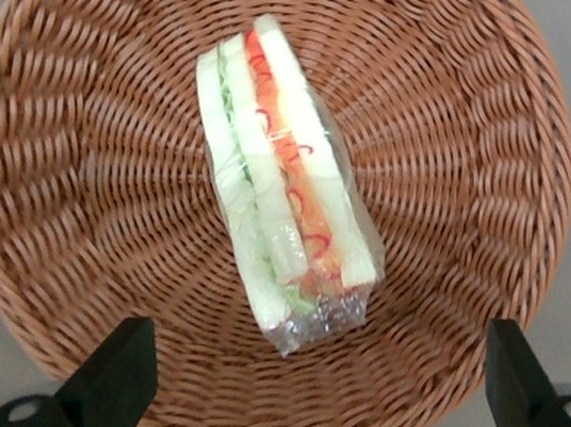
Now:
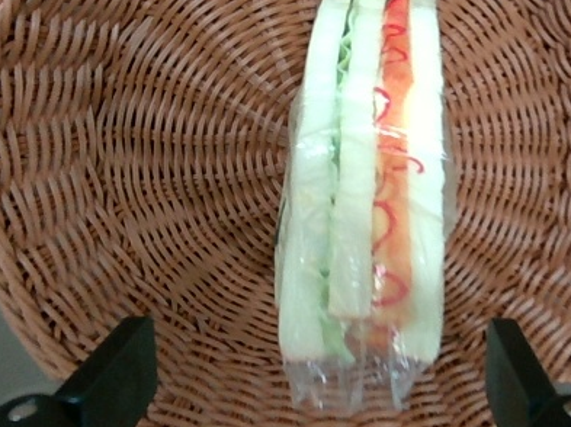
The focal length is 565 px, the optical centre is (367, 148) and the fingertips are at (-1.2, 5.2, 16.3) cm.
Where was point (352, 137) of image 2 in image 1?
[253, 155]
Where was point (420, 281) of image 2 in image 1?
[335, 226]
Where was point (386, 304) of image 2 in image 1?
[317, 256]
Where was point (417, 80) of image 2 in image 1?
[282, 88]
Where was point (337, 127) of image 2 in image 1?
[239, 152]
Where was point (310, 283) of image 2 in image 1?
[260, 271]
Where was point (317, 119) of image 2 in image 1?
[223, 156]
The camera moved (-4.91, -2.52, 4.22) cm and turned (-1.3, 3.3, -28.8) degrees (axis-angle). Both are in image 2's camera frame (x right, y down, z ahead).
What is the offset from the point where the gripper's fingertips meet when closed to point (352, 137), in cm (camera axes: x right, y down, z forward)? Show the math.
In image 1: (253, 155)
Lens distortion: small
Without the rotation = (253, 155) rotated by (1.3, -3.3, 28.8) degrees = (234, 78)
Parallax in x = 234 - 352 = -118 px
Pixels from centre = 234 - 367 = -133 px
Depth = (focal length * move right - pixels from centre * move ahead) / parallax = (565 * (-4.91) - (-133) * 4.22) / (-118) = (-2774.15 - (-561.26)) / (-118) = -2212.89 / (-118) = 18.8 cm
Right of the camera = (x - centre x) * depth / focal length = (352 - 367) * 18.8 / 565 = -0.5 cm
Down from the camera = (y - centre y) * depth / focal length = (137 - 148) * 18.8 / 565 = -0.4 cm
Offset = (right, down, depth) - fingertips = (-0.5, -0.4, 18.8) - (-1.2, 5.2, 16.3) = (0.7, -5.6, 2.5) cm
Between the fingers? no
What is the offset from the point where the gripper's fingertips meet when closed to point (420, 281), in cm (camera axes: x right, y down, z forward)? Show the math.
In image 1: (335, 226)
Lens distortion: small
Without the rotation = (335, 226) rotated by (1.3, -3.3, 28.8) degrees = (273, 181)
Parallax in x = 273 - 420 = -147 px
Pixels from centre = 273 - 367 = -94 px
Depth = (focal length * move right - pixels from centre * move ahead) / parallax = (565 * (-4.91) - (-94) * 4.22) / (-147) = (-2774.15 - (-396.68)) / (-147) = -2377.47 / (-147) = 16.2 cm
Right of the camera = (x - centre x) * depth / focal length = (420 - 367) * 16.2 / 565 = 1.5 cm
Down from the camera = (y - centre y) * depth / focal length = (281 - 148) * 16.2 / 565 = 3.8 cm
Offset = (right, down, depth) - fingertips = (1.5, 3.8, 16.2) - (-1.2, 5.2, 16.3) = (2.7, -1.4, -0.1) cm
Between the fingers? maybe
